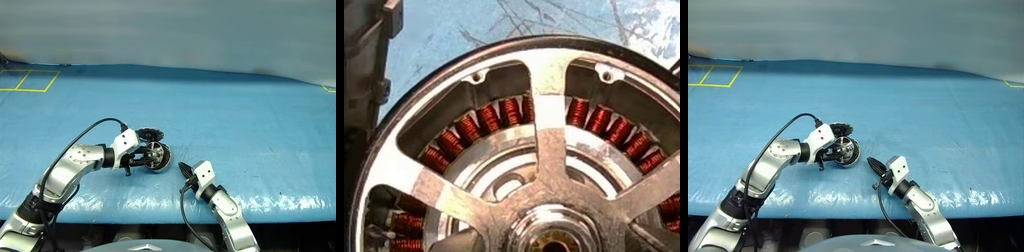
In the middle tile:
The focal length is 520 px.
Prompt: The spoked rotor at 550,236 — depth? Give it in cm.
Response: about 9.9 cm

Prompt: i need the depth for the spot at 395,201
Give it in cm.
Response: about 11.1 cm

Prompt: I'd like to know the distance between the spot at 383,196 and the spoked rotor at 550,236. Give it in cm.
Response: about 3.7 cm

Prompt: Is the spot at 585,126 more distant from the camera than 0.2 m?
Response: no

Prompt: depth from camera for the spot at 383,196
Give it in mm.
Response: about 108 mm

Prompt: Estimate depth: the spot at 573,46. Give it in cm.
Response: about 11.0 cm

